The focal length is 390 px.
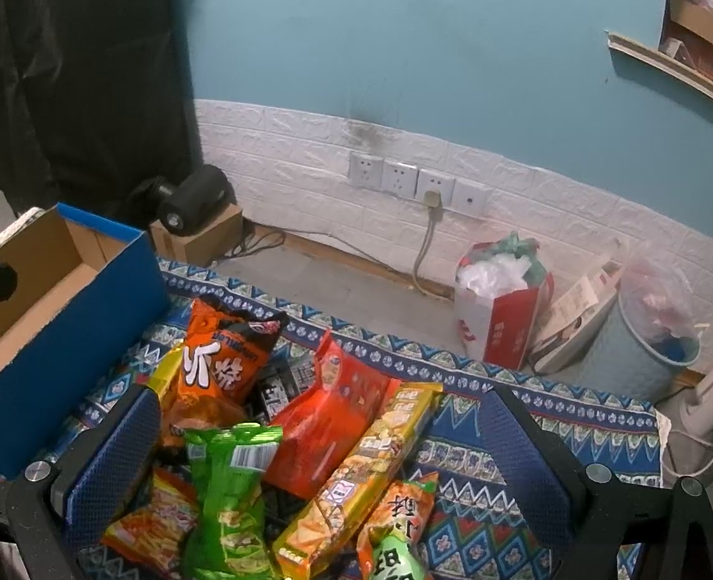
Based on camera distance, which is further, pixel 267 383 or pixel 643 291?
pixel 643 291

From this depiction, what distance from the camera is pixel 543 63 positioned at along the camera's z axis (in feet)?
1.897

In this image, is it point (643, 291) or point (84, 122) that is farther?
point (84, 122)

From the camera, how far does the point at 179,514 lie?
24.5 cm

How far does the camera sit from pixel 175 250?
99.2 cm

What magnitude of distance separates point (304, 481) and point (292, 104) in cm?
84.3

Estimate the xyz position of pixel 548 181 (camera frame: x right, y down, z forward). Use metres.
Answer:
(0.407, -0.222, 0.721)

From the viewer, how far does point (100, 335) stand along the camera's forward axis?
34.5 centimetres

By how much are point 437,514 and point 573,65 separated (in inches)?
29.39

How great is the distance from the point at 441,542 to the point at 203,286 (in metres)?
0.397

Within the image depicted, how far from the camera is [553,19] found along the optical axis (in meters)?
0.512

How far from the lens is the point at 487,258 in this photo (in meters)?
0.753

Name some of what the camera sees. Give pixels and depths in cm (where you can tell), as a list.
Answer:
- orange bag [219, 372]: 30.7 cm
- patterned cloth [514, 511]

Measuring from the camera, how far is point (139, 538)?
21.8 centimetres

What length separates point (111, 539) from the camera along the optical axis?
0.705ft

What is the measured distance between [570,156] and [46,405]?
924 mm

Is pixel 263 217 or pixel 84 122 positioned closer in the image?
pixel 84 122

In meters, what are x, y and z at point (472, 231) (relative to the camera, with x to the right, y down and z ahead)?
(0.275, -0.135, 0.877)
